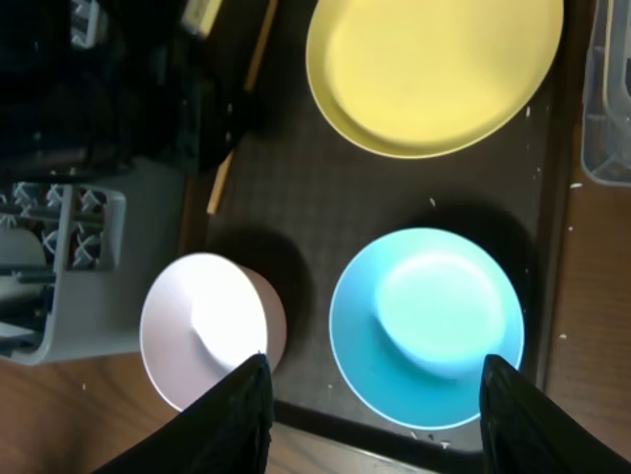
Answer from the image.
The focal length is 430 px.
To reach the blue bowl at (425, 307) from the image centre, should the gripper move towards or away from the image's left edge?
away from
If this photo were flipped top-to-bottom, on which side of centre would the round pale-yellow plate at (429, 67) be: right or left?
right
